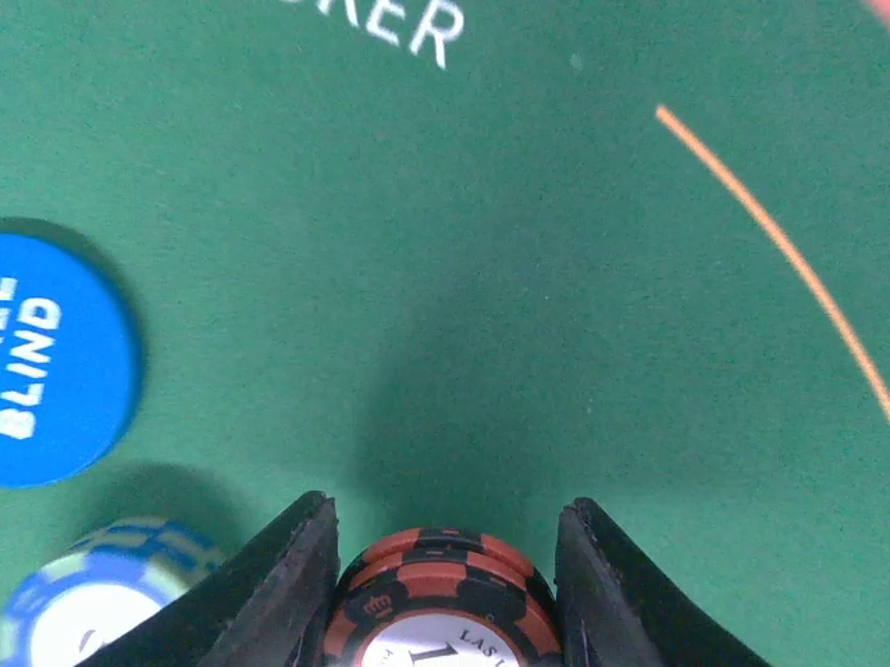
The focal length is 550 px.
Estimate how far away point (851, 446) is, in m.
0.103
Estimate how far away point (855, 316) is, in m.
0.100
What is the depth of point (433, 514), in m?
0.106
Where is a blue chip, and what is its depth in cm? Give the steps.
Pixel: (70, 346)
Edges: (70, 254), (70, 475)
Size in the image = 475 - 254 = 221 px
Actual size ≈ 4.2 cm
Distance from the camera = focal length * actual size / size in the image = 550 * 4.2 / 221 = 10.5 cm
